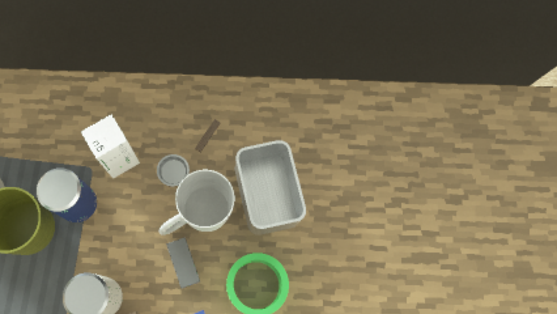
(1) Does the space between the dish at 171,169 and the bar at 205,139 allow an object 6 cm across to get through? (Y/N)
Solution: N
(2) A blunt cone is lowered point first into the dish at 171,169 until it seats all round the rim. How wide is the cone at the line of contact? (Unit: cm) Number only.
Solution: 5
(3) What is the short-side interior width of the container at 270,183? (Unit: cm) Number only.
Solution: 8
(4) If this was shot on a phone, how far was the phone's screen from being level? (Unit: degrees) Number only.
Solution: 16
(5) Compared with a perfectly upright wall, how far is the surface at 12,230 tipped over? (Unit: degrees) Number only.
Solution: 90
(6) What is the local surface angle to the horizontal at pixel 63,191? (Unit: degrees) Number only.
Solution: 0
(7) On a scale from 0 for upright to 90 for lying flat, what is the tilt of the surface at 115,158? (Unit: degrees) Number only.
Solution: 0
